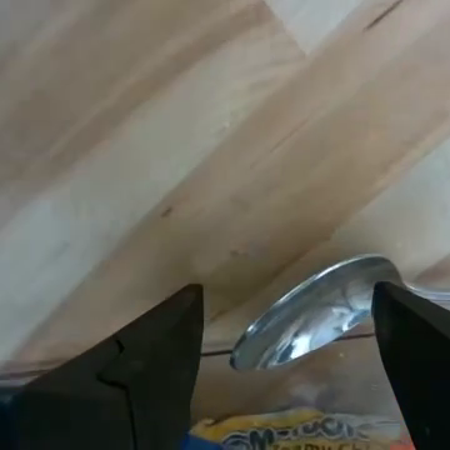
What depth does the camera see the spoon at?
[a] 11.7 cm [b] 25.1 cm [c] 5.5 cm
Answer: a
How far do I shift left or right to line up with the spoon (cm)?
Answer: 1.1 cm right.
In the gripper's frame of reference, is the spoon up or down from the jaws' axis, and how much (cm)?
Answer: 0.5 cm down.
